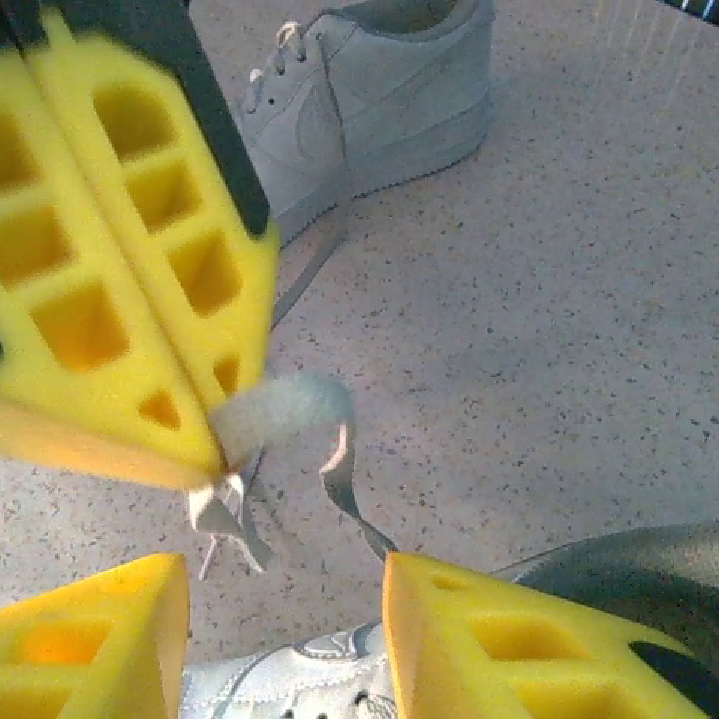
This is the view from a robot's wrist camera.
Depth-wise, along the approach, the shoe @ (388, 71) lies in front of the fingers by 28.5 centimetres.
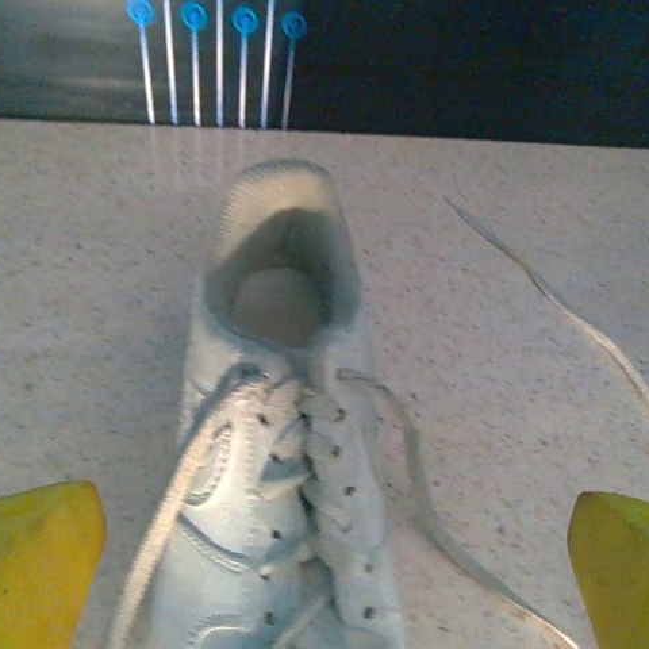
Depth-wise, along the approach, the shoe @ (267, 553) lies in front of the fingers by 5.4 centimetres.
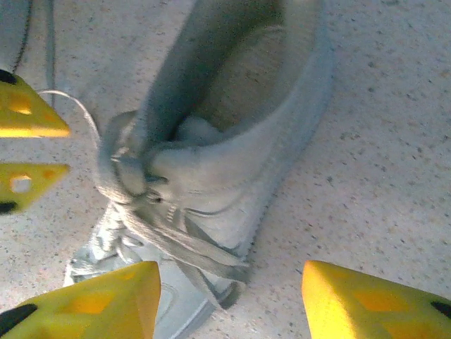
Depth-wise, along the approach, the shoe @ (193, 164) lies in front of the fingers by 3.9 centimetres.
